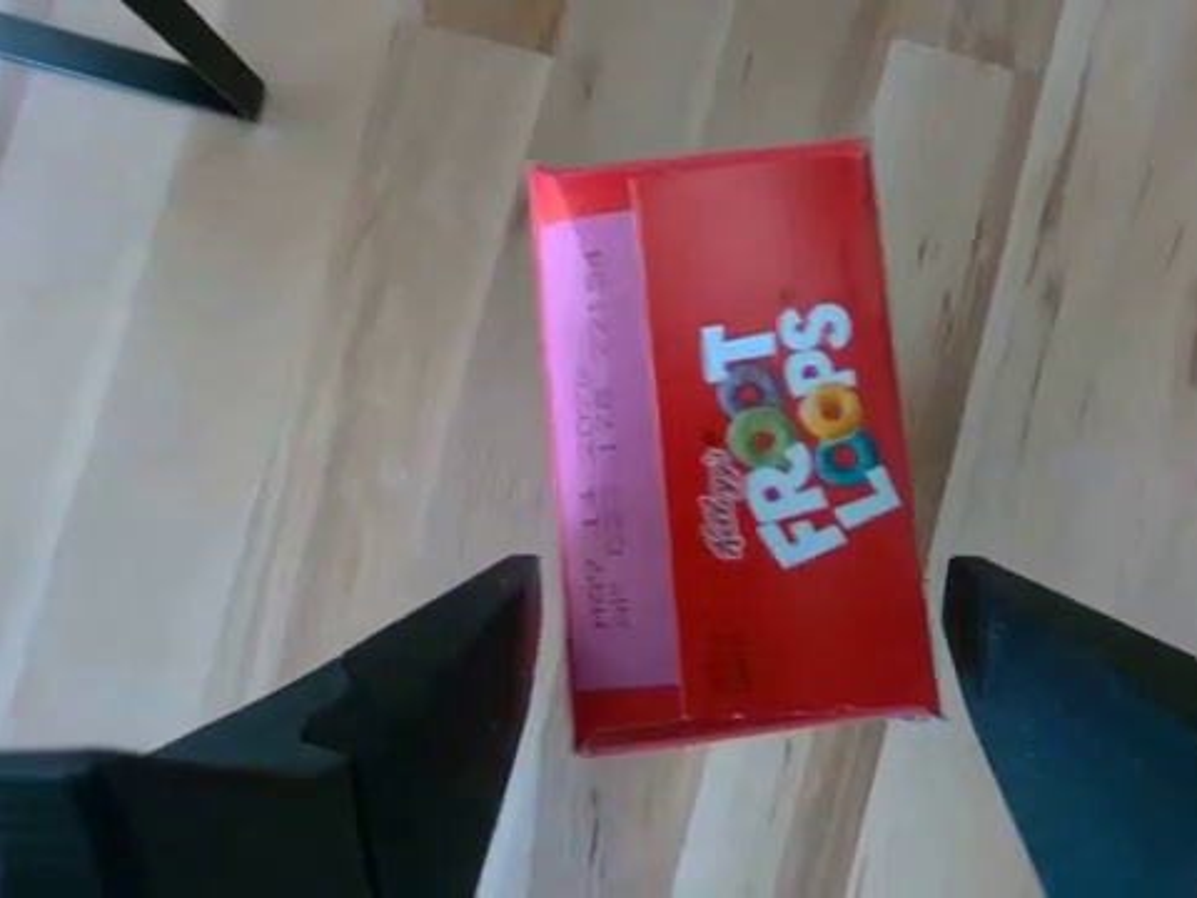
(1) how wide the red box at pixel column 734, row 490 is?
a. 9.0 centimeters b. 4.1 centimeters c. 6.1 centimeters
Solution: b
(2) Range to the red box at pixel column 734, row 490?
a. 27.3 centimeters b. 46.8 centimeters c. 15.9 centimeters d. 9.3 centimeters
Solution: d
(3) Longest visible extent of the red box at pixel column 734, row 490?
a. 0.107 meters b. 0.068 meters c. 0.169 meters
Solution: b
